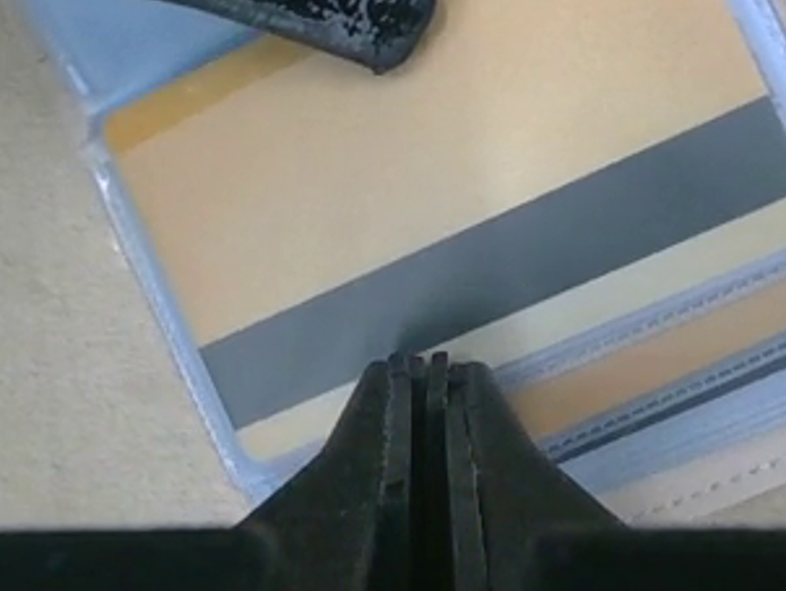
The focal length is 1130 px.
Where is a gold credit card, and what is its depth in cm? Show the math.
Pixel: (485, 199)
Opposite edges: (172, 301), (744, 37)
Apparent span = sqrt((744 - 172)^2 + (301 - 37)^2) = 630 px
Actual span: about 8.8 cm
Depth = focal length * actual span / apparent span = 1130 * 8.8 / 630 = 15.8 cm
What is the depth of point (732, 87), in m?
0.151
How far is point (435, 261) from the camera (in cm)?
15.6
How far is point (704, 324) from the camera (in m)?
0.155
